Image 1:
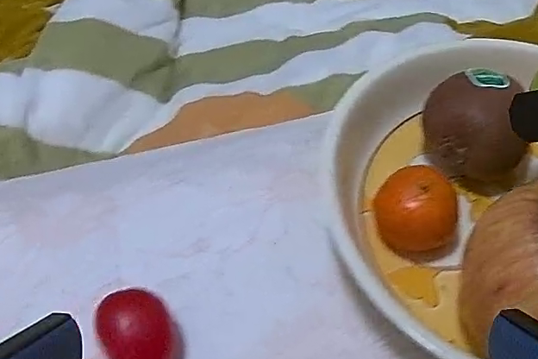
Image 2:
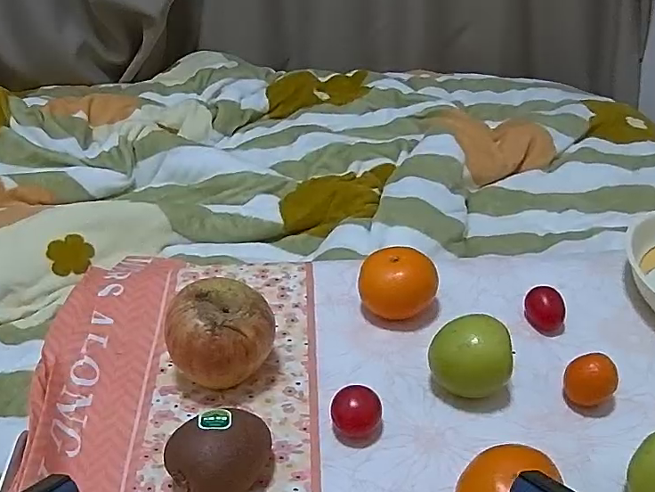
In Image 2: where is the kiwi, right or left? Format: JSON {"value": "left"}
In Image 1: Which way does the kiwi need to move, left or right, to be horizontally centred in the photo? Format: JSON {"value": "left"}
